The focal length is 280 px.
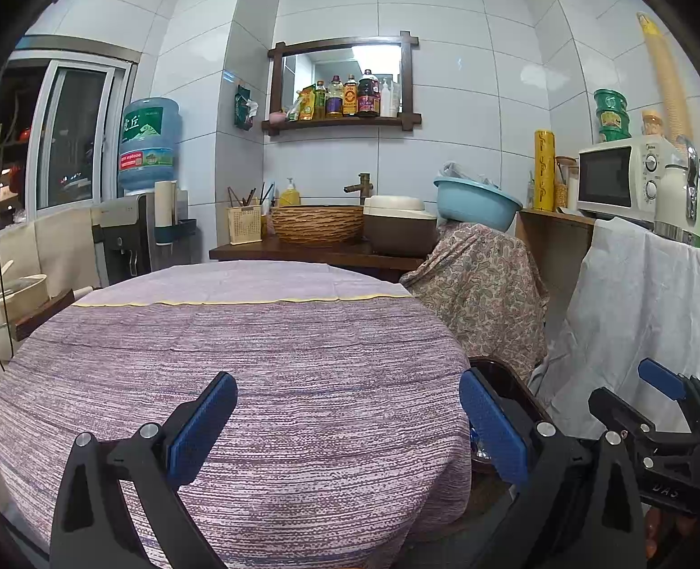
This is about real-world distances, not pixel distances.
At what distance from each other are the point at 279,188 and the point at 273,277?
85.7 cm

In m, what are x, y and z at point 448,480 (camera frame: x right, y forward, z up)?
(0.081, 0.174, -0.159)

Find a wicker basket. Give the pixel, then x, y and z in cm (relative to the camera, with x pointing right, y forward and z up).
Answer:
[318, 223], at (-10.3, 89.9, 20.1)

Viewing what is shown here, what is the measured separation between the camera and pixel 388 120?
1052 millimetres

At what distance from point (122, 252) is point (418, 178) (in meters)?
1.31

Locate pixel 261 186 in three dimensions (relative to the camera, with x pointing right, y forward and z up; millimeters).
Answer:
(-445, 1297, 501)

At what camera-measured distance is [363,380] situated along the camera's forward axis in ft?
0.91

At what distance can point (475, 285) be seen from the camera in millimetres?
806

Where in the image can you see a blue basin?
(476, 203)

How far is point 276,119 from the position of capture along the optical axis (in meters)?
1.12

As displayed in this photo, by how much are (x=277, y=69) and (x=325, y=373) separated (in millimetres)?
1512

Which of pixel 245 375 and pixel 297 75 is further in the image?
pixel 297 75

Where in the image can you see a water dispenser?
(136, 230)

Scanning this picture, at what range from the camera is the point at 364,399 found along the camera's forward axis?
247mm

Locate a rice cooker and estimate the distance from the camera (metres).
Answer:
(399, 221), 0.782 metres

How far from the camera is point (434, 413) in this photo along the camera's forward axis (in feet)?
0.74

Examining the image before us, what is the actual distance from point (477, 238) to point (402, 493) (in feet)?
2.53

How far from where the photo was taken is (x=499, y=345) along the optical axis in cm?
82.9

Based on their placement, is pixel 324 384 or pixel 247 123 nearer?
pixel 324 384

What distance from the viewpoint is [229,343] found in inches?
13.03

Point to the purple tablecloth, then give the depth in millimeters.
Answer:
(257, 361), 299 millimeters
